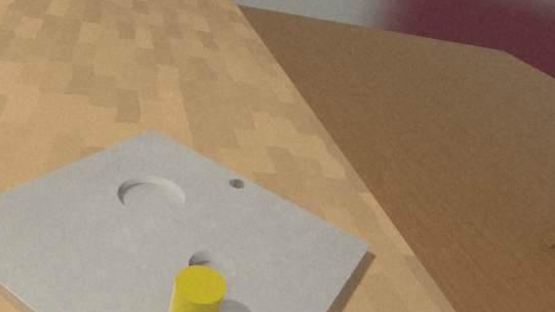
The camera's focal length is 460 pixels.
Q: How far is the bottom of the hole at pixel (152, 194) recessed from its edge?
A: 6mm
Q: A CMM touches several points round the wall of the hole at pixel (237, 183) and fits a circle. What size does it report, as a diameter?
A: 14mm
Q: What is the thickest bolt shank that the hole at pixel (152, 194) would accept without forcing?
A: 49mm
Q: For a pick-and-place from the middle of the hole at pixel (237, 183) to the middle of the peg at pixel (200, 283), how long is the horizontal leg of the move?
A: 144mm
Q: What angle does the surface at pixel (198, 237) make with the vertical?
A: 90°
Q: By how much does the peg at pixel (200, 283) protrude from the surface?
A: 27mm
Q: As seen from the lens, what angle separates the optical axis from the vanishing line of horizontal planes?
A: 28°
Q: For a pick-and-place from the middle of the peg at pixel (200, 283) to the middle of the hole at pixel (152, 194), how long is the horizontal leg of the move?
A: 114mm
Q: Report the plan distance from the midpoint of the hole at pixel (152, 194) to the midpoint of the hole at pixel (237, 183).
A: 73mm
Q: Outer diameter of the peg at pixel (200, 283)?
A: 27mm
